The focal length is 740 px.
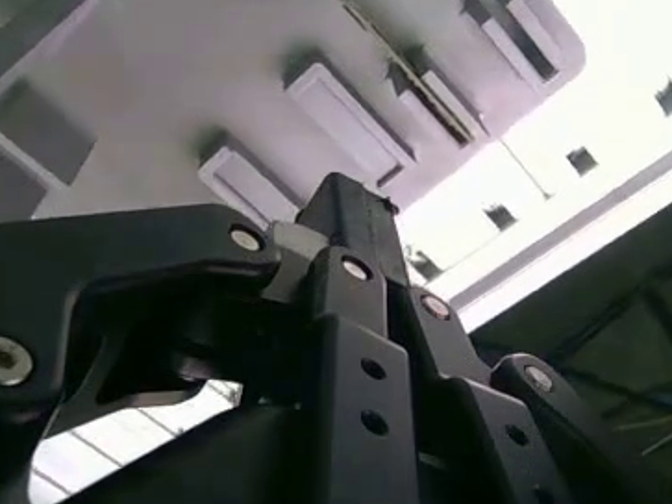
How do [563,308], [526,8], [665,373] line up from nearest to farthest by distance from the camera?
1. [526,8]
2. [563,308]
3. [665,373]

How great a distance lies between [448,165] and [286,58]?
0.257ft

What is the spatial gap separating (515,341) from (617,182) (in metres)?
1.099

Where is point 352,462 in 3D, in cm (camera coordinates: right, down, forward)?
(0.2, 2.2, 7.6)

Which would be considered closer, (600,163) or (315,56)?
(315,56)

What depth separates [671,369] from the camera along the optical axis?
1431 mm

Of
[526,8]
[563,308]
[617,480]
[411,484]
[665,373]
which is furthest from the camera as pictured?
[665,373]

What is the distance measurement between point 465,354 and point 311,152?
0.181 m

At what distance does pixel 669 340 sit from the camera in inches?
53.54

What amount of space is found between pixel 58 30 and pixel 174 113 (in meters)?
0.061

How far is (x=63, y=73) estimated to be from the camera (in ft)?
0.884

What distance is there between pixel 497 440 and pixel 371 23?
7.99 inches

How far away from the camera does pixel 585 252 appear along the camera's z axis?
330 mm

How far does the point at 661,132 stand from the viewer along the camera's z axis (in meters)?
0.303

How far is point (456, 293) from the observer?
34.2 cm

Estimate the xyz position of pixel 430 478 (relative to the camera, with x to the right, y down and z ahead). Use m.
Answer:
(0.012, 0.029, 0.093)

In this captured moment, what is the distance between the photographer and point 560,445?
0.112 m

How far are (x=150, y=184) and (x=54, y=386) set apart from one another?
232 mm

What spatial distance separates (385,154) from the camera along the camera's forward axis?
0.284m

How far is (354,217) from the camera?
0.497 feet

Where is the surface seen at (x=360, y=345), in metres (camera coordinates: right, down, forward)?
(0.003, 0.012, 0.099)

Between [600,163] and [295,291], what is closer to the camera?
[295,291]

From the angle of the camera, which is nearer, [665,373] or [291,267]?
[291,267]
